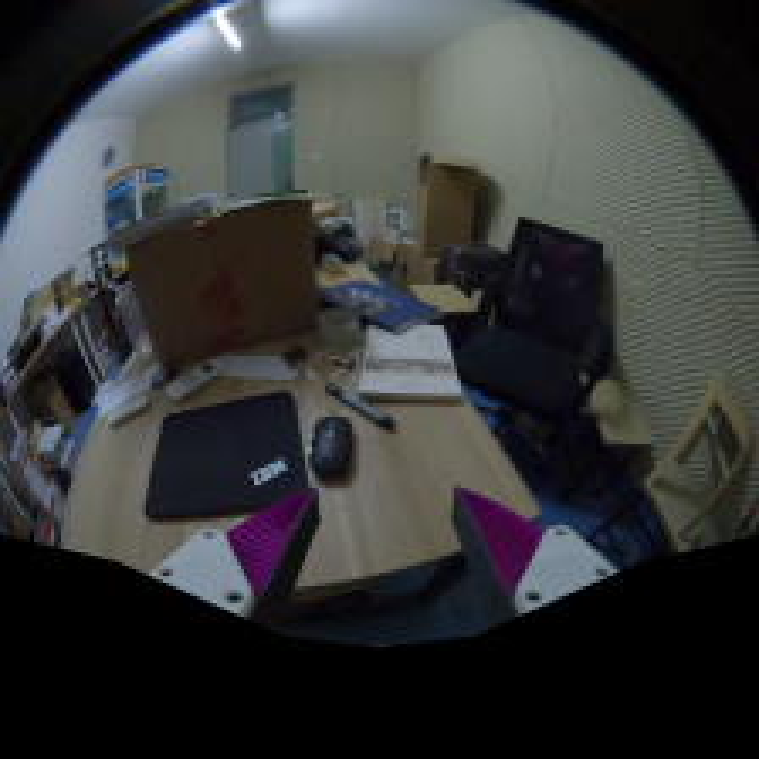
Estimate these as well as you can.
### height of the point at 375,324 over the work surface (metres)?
0.021

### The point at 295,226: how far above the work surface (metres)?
0.249

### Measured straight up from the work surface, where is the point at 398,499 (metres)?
0.000

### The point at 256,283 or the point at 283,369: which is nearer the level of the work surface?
point at 283,369

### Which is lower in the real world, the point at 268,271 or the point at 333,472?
point at 333,472

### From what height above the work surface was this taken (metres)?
0.324

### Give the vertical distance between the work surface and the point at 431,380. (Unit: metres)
0.016

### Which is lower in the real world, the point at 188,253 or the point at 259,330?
point at 259,330

